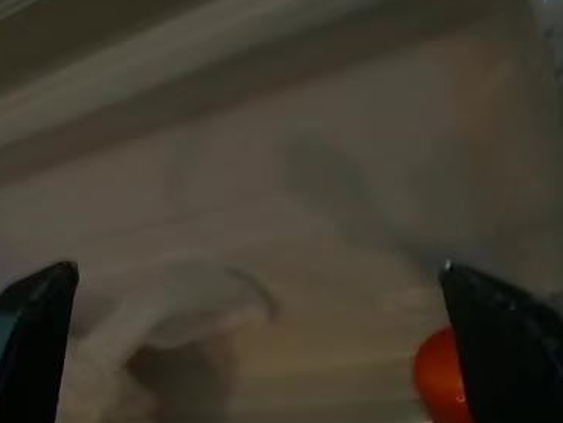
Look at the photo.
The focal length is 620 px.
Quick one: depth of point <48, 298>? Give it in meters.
It's roughly 0.090 meters from the lens.
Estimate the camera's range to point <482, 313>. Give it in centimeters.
I'd estimate 9.8 centimeters.
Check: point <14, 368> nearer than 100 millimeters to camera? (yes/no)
Yes
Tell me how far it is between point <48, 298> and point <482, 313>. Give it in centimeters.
approx 6.6 centimeters
